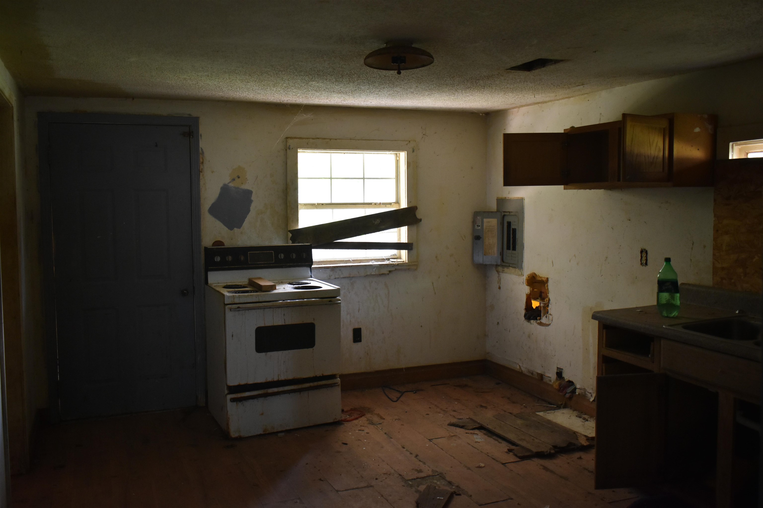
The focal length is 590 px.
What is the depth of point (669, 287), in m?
3.102
